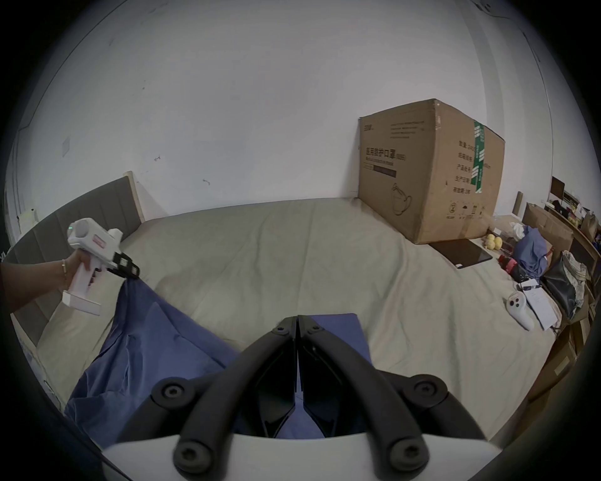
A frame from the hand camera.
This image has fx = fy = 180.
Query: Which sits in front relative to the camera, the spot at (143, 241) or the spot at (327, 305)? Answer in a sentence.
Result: The spot at (327, 305) is closer to the camera.
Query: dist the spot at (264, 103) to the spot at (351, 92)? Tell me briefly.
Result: Straight line: 490 mm.
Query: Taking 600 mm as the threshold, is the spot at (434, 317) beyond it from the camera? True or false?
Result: False
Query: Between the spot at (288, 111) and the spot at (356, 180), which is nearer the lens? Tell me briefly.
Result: Closer: the spot at (288, 111)
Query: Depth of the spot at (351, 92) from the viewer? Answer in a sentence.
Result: That's 753 mm.
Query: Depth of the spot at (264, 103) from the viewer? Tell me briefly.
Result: Maybe 757 mm.
